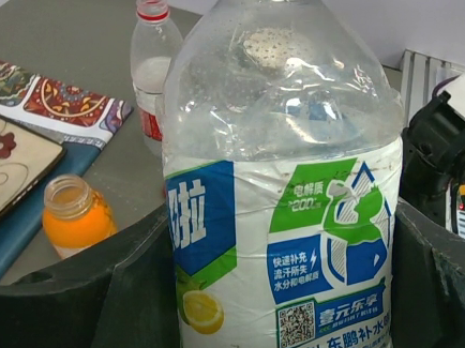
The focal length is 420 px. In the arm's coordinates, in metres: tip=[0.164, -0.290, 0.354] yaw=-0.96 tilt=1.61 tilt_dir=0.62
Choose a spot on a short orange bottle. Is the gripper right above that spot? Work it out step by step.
Short orange bottle: at (74, 213)
Where the gripper would land: (287, 200)
Offset right in the picture: about -0.174 m
Offset up in the picture: about 0.125 m (as if seen from straight overhead; perspective puts the point's pixel below the landing spot)
Picture right, in the arm's axes = (cos(yaw), sin(yaw)) = (cos(-0.96), sin(-0.96)) = (0.574, -0.819)
Picture up, in the arm's axes = (-sin(yaw), cos(yaw)) = (0.819, 0.574)
Move = offset right * picture right + offset up * picture up = -0.174 * (0.574, -0.819) + 0.125 * (0.819, 0.574) = (0.002, 0.214) m
New position = tip + move = (0.164, -0.290) + (0.002, 0.214) = (0.166, -0.076) m
Distance to move = sqrt(0.002^2 + 0.214^2) = 0.214 m
Lined up (within 0.02 m)? 0.214 >= 0.02, so no
